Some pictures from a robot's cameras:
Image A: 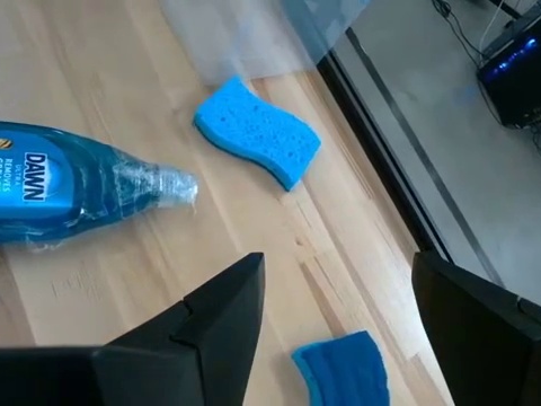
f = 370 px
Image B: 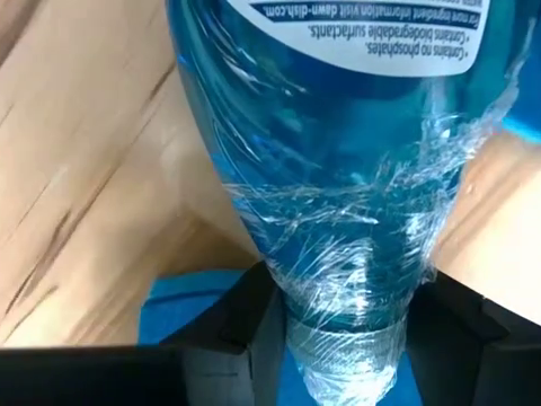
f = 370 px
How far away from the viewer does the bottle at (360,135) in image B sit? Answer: Close to 2.3in.
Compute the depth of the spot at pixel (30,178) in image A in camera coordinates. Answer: It's about 8.6in away.
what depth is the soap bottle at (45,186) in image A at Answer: That's 8.7in.
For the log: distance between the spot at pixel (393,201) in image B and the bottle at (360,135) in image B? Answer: Close to 0.5in.
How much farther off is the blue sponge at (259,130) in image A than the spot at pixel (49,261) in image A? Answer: 3.5in.
